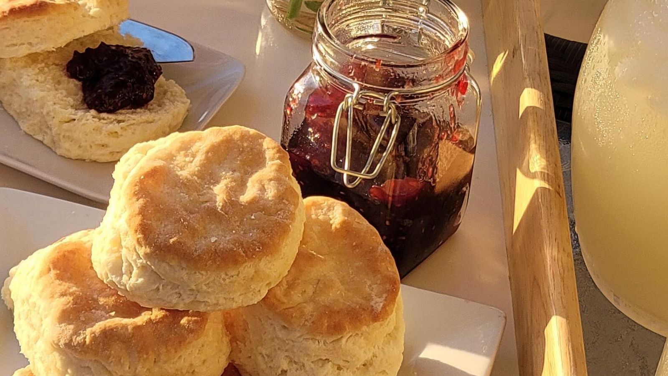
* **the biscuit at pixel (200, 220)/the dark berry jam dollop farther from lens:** dark berry jam dollop
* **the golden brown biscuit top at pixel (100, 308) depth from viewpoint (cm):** 37.0
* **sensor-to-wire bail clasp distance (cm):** 41.3
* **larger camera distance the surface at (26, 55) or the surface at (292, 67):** surface at (292, 67)
